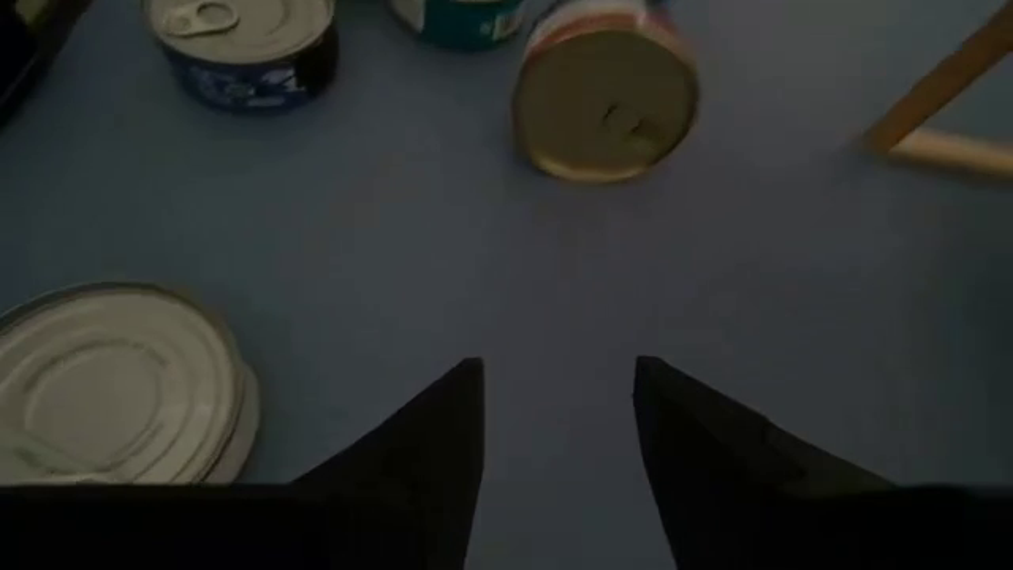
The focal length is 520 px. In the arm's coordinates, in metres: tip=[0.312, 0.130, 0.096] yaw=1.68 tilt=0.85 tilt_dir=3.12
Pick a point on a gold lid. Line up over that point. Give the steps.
Gold lid: pixel (607, 94)
Spot straight below the gripper: (496, 460)
Error right in the image ~ 0.041 m
Error up in the image ~ 0.153 m
Image right, in the arm's axes = (cos(yaw), sin(yaw)) = (cos(1.68), sin(1.68)) = (-0.109, 0.994)
Image up, in the arm's axes = (-sin(yaw), cos(yaw)) = (-0.994, -0.109)
Move = error right * image right + error up * image up = 0.041 * (-0.109, 0.994) + 0.153 * (-0.994, -0.109) = (-0.157, 0.024) m
Goal = tip + move = (0.312, 0.130) + (-0.157, 0.024) = (0.155, 0.154) m
Distance to move = sqrt((-0.157)**2 + 0.024**2) = 0.159 m
Already lined up (within 0.02 m)? 0.159 >= 0.02, so no
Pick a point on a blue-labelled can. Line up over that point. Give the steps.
Blue-labelled can: pixel (250, 48)
Spot straight below the gripper: (496, 460)
Error right in the image ~ -0.122 m
Error up in the image ~ 0.172 m
Image right, in the arm's axes = (cos(yaw), sin(yaw)) = (cos(1.68), sin(1.68)) = (-0.109, 0.994)
Image up, in the arm's axes = (-sin(yaw), cos(yaw)) = (-0.994, -0.109)
Move = error right * image right + error up * image up = -0.122 * (-0.109, 0.994) + 0.172 * (-0.994, -0.109) = (-0.158, -0.140) m
Goal = tip + move = (0.312, 0.130) + (-0.158, -0.140) = (0.154, -0.010) m
Distance to move = sqrt((-0.158)**2 + (-0.140)**2) = 0.211 m
Already lined up (within 0.02 m)? 0.211 >= 0.02, so no
